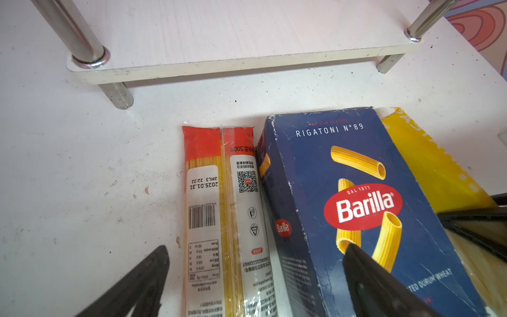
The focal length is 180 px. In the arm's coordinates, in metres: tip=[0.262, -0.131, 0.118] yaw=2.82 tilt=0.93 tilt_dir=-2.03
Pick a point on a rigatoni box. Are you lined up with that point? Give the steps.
Rigatoni box: at (344, 193)
Where the gripper would land if lowered vertically: (237, 254)
Offset right in the picture ≈ 0.092 m
Offset up in the picture ≈ 0.046 m
Picture right, in the arm's axes = (cos(yaw), sin(yaw)) = (cos(2.82), sin(2.82)) = (-0.949, 0.316)
Picture up, in the arm's axes = (-sin(yaw), cos(yaw)) = (-0.316, -0.949)
Move = offset right × picture right + offset up × picture up = 0.092 × (-0.949, 0.316) + 0.046 × (-0.316, -0.949) = (-0.102, -0.015) m
Target = tip + move = (0.262, -0.131) + (-0.102, -0.015) = (0.160, -0.146) m
Length of the move = √((-0.102)² + (-0.015)²) = 0.103 m
Lined up (within 0.02 m)? 0.103 ≥ 0.02, so no
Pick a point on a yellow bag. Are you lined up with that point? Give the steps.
Yellow bag: at (453, 193)
Where the gripper would land if lowered vertically: (237, 254)
Offset right in the picture ≈ 0.266 m
Offset up in the picture ≈ 0.060 m
Picture right, in the arm's axes = (cos(yaw), sin(yaw)) = (cos(2.82), sin(2.82)) = (-0.949, 0.316)
Picture up, in the arm's axes = (-sin(yaw), cos(yaw)) = (-0.316, -0.949)
Move = offset right × picture right + offset up × picture up = 0.266 × (-0.949, 0.316) + 0.060 × (-0.316, -0.949) = (-0.271, 0.027) m
Target = tip + move = (0.262, -0.131) + (-0.271, 0.027) = (-0.009, -0.104) m
Length of the move = √((-0.271)² + 0.027²) = 0.272 m
Lined up (within 0.02 m)? 0.272 ≥ 0.02, so no
